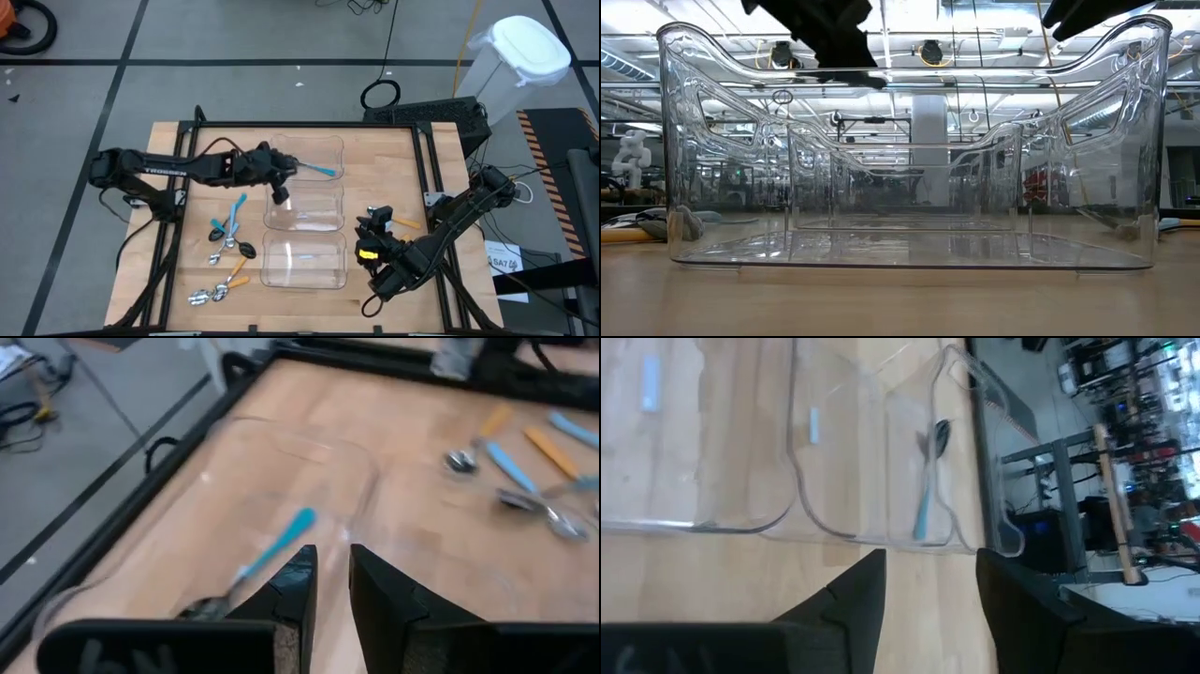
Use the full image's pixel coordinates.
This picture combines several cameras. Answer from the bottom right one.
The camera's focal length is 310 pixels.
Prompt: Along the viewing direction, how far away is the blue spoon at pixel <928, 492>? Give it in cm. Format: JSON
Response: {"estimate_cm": 45.2}

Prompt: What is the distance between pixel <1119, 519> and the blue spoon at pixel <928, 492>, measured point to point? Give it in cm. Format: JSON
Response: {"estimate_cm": 234.2}

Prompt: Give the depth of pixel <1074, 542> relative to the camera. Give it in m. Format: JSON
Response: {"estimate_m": 2.317}

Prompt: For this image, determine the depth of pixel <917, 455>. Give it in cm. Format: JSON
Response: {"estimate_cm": 44.8}

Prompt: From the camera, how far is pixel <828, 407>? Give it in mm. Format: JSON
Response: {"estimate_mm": 338}

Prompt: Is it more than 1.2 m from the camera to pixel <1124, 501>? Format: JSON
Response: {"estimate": true}

